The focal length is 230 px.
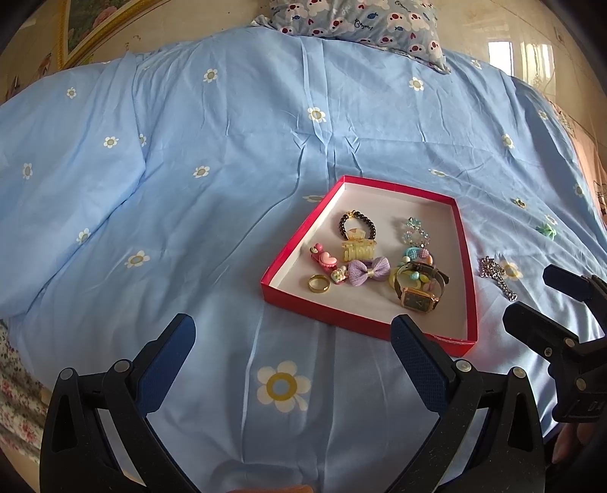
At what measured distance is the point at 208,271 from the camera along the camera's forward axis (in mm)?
278

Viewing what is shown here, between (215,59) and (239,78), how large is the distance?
4.52 inches

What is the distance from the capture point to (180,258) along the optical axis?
323 millimetres

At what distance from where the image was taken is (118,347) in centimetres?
20.8

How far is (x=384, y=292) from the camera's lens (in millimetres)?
231

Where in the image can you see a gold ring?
(318, 283)

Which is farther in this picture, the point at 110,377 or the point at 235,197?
the point at 235,197

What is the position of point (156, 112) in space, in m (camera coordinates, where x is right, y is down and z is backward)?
(-0.431, -0.433, -0.553)

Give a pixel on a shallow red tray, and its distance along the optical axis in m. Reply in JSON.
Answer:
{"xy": [299, 242], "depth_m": 0.283}

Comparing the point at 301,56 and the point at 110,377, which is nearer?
the point at 110,377

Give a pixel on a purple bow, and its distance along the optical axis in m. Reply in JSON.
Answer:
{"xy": [369, 270], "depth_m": 0.241}

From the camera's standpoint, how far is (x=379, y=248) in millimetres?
286

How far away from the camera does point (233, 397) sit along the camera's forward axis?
16.6 centimetres

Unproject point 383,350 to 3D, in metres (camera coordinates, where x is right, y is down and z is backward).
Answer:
(0.079, 0.088, -0.180)

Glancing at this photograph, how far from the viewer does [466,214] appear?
0.33 metres

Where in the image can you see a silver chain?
(495, 274)

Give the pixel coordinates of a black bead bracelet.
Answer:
[356, 226]

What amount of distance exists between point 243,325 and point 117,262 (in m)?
0.29

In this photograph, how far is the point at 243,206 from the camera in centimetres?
40.3

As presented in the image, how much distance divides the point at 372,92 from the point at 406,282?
0.53 metres

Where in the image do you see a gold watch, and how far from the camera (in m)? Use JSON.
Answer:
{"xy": [417, 298], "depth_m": 0.199}

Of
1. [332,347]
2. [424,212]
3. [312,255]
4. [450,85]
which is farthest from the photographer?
[450,85]

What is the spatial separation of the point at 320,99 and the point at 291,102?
7.6 cm
